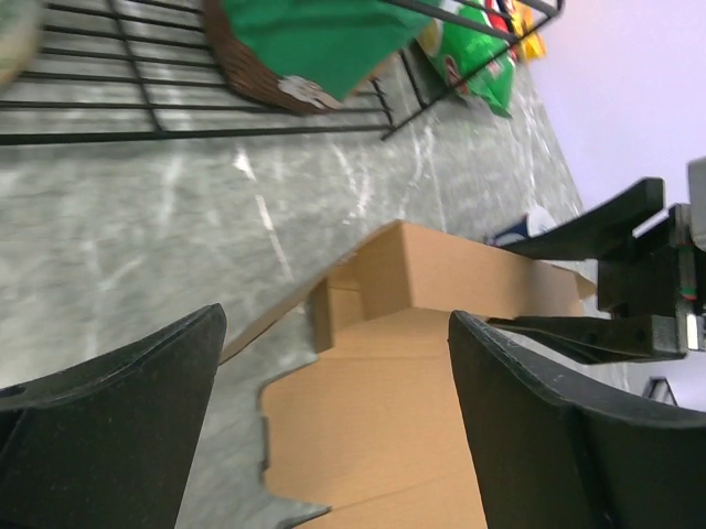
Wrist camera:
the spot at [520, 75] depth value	67.4 centimetres
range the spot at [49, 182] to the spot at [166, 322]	9.0 centimetres
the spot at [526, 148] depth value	61.1 centimetres
